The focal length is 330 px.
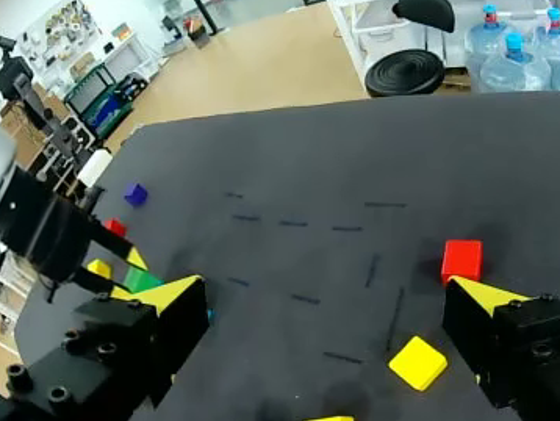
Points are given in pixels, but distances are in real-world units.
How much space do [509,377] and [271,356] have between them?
26.4cm

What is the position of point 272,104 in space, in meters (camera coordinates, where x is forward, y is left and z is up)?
(2.087, 0.057, 0.689)

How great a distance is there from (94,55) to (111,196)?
163.29 inches

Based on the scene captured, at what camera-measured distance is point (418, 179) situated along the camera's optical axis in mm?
327

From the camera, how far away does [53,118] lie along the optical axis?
2759 mm

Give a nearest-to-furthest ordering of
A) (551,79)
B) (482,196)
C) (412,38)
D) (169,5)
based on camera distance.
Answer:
1. (482,196)
2. (551,79)
3. (412,38)
4. (169,5)

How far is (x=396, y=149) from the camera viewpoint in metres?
0.365

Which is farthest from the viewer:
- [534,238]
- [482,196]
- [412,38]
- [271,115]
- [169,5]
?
[169,5]

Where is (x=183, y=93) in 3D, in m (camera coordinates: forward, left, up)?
(3.084, 0.999, 1.134)

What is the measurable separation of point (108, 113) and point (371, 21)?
337.0 cm

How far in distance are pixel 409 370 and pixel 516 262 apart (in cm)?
12.9

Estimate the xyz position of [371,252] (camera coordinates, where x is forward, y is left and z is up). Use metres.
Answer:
(0.307, -0.086, -0.042)

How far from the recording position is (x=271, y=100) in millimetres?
2122

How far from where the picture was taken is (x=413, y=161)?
344 mm

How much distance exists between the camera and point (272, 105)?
6.768 ft

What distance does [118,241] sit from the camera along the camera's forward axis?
0.324 metres

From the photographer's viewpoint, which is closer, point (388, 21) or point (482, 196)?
point (482, 196)

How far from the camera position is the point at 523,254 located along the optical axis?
22.3 cm

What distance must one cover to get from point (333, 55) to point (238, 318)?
2180 mm

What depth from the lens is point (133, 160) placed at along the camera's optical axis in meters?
0.745

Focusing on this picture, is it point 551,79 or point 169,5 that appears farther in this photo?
point 169,5

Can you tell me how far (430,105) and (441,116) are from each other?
0.095 feet

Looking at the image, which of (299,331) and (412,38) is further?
(412,38)
